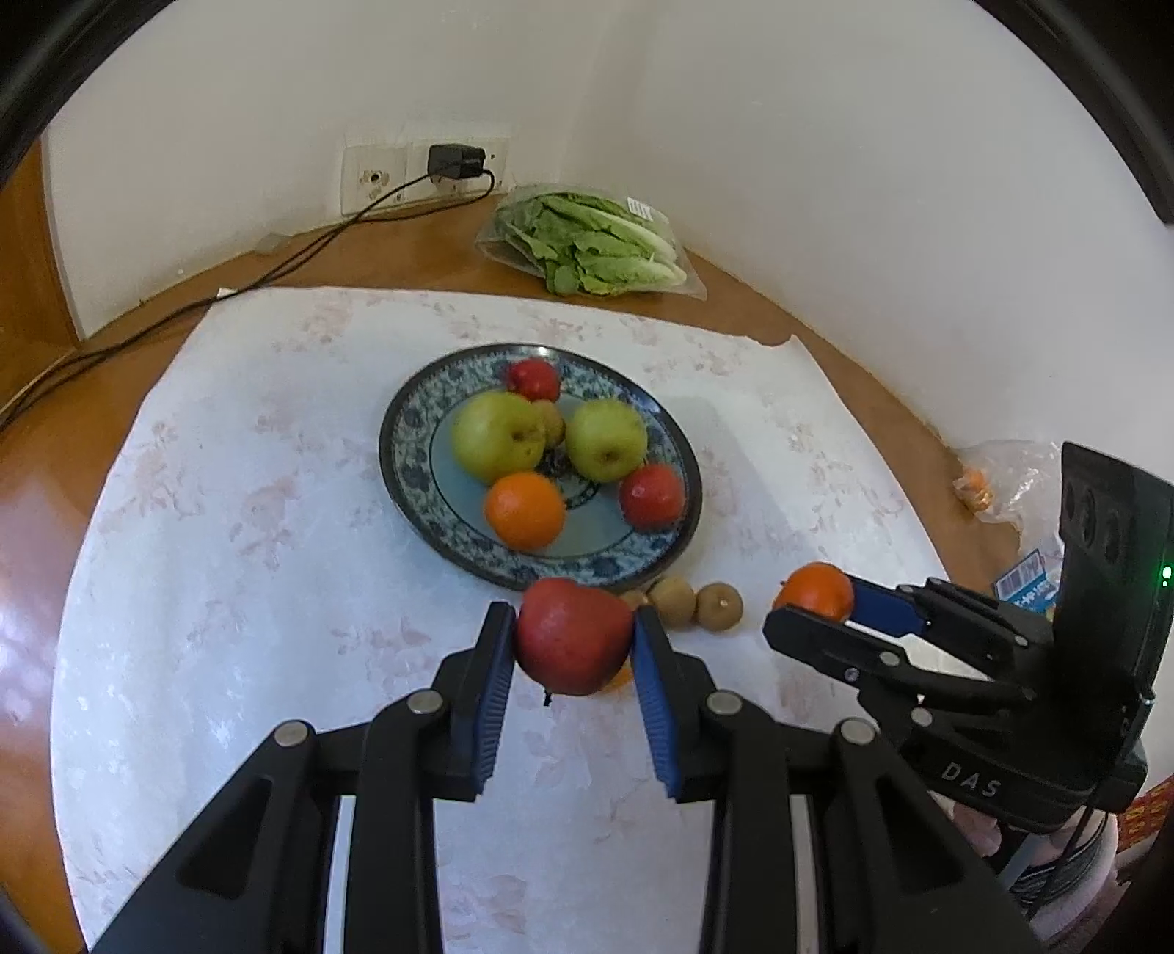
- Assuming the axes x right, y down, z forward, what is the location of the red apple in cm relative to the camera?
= (0.1, 3.1, 10.4)
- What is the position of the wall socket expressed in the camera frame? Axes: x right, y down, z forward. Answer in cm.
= (-18.3, -44.3, 40.4)
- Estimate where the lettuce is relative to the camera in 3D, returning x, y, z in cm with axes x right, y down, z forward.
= (2.5, -24.7, 37.9)
